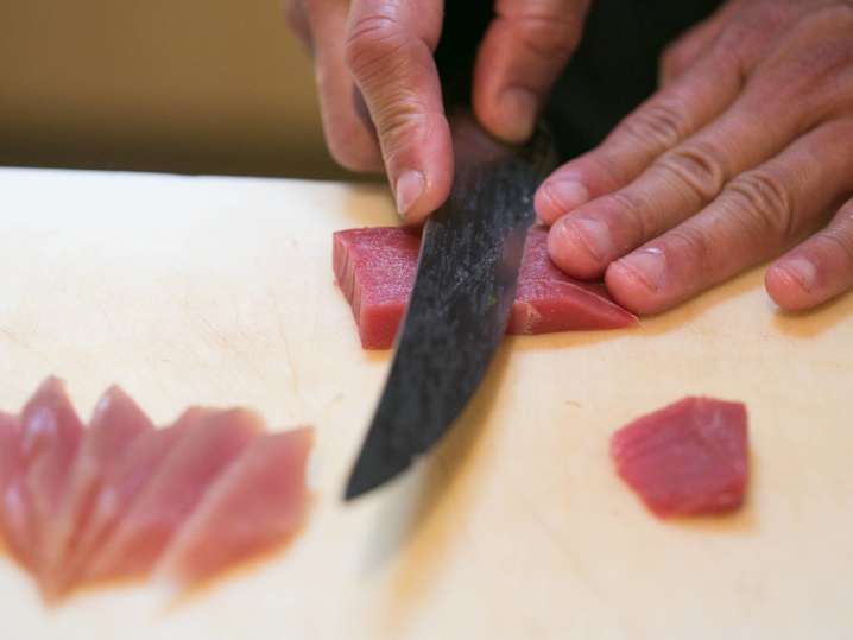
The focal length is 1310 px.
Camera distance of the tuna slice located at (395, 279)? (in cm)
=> It's roughly 41.0 cm from the lens.
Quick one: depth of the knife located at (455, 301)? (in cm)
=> Estimated at 39.6 cm.
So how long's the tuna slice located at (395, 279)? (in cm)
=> 9.5 cm or so.
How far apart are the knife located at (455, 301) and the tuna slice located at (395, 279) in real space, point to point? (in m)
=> About 0.024 m apart.
